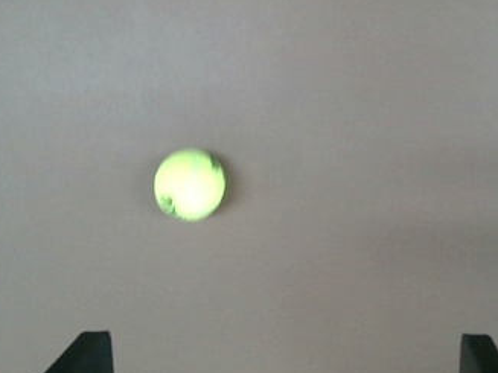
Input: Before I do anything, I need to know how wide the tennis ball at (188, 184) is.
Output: 6.8 cm.
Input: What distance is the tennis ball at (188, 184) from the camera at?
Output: 57.3 cm.
